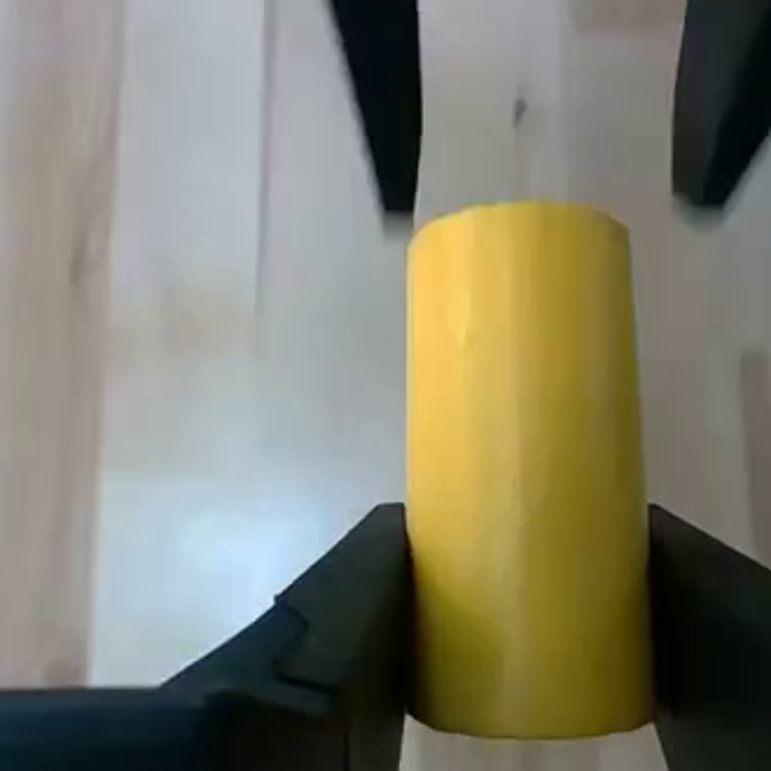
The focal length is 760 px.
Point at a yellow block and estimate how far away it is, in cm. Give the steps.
Position in the image: (526, 522)
Edges: (519, 204), (532, 736)
Size in the image = sqrt((532 - 519)**2 + (736 - 204)**2) = 532 px
Real size ~ 5.9 cm
Distance from the camera = focal length * real size / size in the image = 760 * 5.9 / 532 = 8.4 cm
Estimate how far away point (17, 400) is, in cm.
21.3
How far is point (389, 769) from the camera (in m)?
0.084
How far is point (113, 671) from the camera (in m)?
0.199
